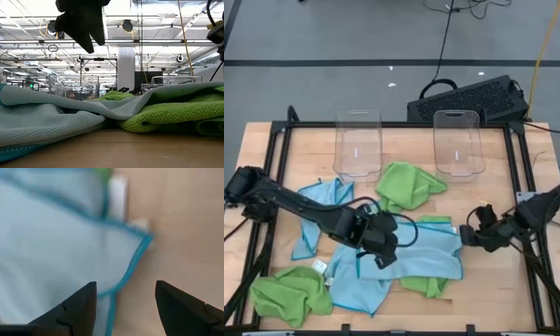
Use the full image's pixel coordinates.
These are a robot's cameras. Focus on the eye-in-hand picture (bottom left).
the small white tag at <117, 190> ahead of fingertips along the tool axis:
2.0in
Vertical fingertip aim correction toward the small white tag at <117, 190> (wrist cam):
up
